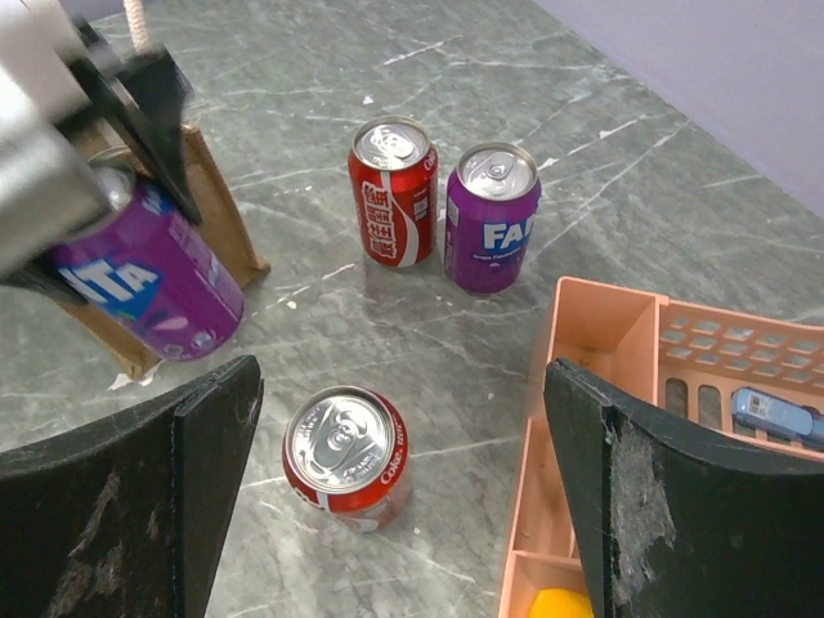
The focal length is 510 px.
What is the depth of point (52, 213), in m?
0.12
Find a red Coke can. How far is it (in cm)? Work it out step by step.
Position in the image: (345, 451)
Endpoints: (323, 509), (382, 396)
Apparent size = √((382 − 323)² + (509 − 396)²) = 127 px
Physical size ≈ 6.1 cm
Depth = focal length × physical size / apparent size = 510 × 6.1 / 127 = 24.5 cm
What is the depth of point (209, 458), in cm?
10.9
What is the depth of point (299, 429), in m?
0.25
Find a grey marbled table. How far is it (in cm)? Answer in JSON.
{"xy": [425, 77], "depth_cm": 56.5}
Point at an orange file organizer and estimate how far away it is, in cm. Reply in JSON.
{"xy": [605, 335], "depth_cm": 37.0}
